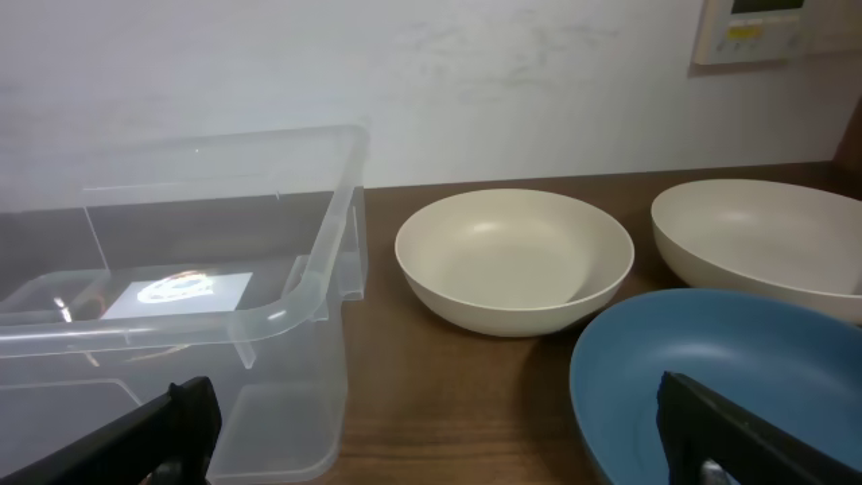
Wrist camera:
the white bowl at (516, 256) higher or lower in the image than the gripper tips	higher
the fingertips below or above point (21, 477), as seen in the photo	above
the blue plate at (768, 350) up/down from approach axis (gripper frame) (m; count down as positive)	0.11
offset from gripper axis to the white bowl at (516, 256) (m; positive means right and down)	[0.09, 0.13]
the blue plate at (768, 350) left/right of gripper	right
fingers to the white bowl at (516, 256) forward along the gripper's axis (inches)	13
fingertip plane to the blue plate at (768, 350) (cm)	16
